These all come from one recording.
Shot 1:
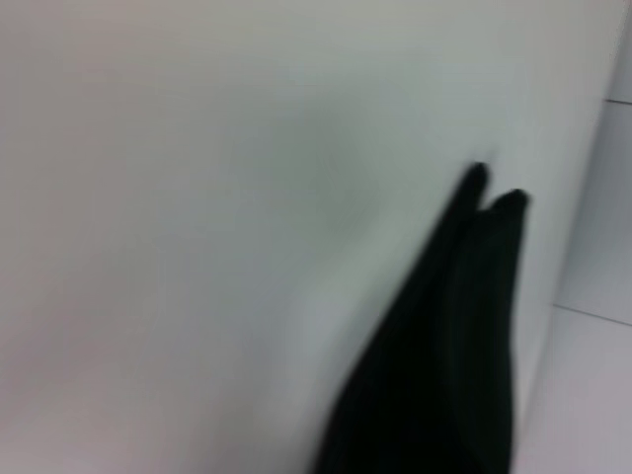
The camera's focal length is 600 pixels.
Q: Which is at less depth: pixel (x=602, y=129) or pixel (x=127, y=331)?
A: Pixel (x=127, y=331).
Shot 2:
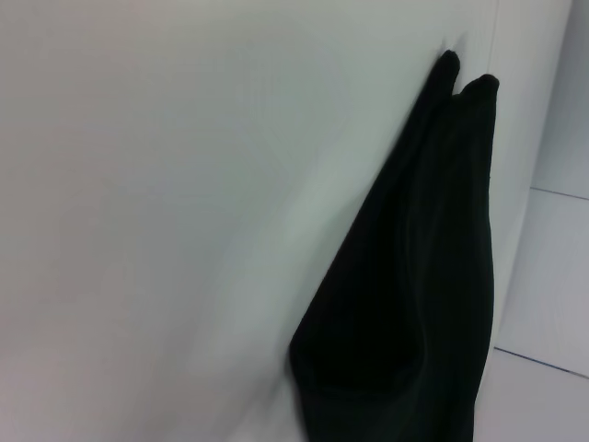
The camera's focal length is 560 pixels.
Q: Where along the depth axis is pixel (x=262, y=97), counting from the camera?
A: Roughly 0.139m.
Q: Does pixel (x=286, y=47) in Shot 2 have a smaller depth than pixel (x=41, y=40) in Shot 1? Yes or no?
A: No.
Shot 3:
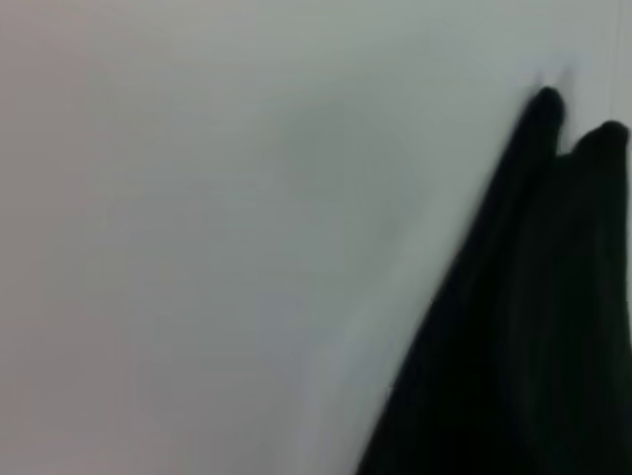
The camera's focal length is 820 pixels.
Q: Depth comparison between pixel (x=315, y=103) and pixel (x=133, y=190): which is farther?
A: Pixel (x=315, y=103).
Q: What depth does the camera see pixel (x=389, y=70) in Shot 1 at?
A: Roughly 0.168m.
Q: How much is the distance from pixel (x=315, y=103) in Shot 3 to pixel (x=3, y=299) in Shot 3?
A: Roughly 0.068m.
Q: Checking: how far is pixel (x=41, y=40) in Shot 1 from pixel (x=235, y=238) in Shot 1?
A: Roughly 0.053m.
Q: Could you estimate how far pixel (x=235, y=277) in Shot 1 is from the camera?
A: Roughly 0.121m.
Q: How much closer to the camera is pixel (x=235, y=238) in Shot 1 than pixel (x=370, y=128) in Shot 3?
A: 0.042m.
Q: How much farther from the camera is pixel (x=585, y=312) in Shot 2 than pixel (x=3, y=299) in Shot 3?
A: 1.011m.
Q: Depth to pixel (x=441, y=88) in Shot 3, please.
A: Roughly 0.190m.
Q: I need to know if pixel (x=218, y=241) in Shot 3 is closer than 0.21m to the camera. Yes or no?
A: Yes.
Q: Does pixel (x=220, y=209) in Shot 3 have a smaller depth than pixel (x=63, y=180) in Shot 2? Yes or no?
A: No.
